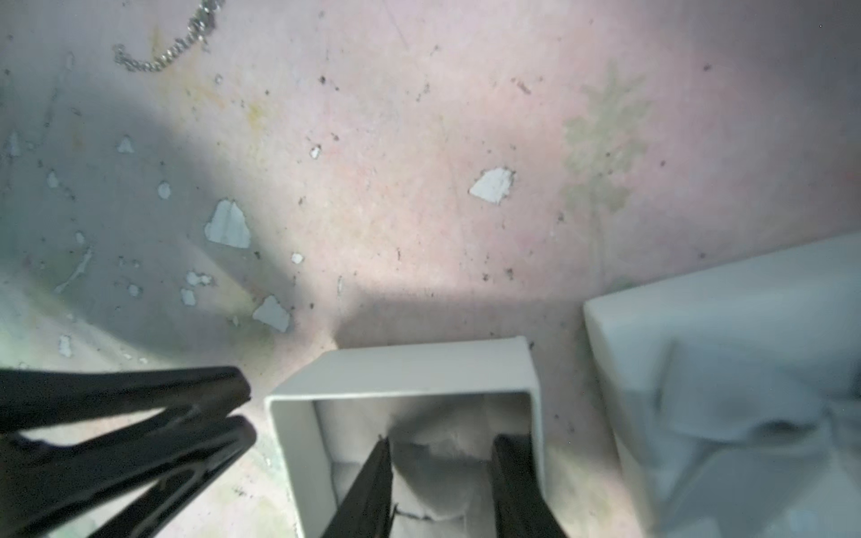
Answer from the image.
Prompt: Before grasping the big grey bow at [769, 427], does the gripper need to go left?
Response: No.

